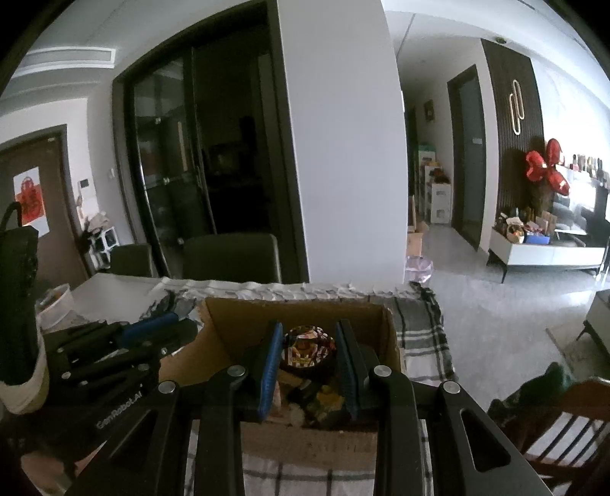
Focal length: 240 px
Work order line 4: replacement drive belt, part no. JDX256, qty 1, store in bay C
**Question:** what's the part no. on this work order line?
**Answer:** The part number is JDX256.

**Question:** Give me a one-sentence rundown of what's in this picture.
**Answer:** A black gripper with blue-lined fingers is over an open cardboard box of mixed items on a cloth-covered table, with a home interior and red balloon-like decorations behind it.

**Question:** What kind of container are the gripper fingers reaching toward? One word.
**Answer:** Box

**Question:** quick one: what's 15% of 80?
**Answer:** It's 12

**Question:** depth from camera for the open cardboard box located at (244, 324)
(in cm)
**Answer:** The photo places the open cardboard box located at (244, 324) at a depth of 29.4 centimetres.

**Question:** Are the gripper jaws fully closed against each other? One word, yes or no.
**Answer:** No

